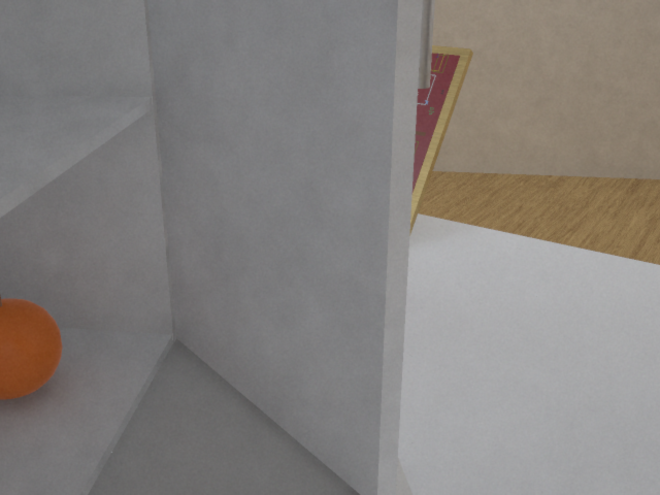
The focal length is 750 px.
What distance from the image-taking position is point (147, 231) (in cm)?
53.7

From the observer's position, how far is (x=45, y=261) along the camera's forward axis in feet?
1.82

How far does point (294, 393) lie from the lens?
450 millimetres

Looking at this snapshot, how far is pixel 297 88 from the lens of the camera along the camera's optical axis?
37.2 cm

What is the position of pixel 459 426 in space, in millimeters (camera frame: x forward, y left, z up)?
(486, -83, -116)

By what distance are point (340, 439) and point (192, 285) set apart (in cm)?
16.9

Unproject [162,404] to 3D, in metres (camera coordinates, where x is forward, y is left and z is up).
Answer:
(0.499, 0.113, -0.106)

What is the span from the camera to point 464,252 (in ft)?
2.44

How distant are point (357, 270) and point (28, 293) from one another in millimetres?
318

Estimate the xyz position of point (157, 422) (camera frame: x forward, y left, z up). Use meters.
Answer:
(0.481, 0.113, -0.114)

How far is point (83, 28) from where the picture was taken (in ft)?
1.58

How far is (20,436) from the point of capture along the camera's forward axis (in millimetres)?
453

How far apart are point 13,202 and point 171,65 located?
18.2 cm

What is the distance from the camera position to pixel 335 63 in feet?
1.13

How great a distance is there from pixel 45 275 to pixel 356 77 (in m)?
0.34

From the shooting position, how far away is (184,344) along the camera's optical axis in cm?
57.1
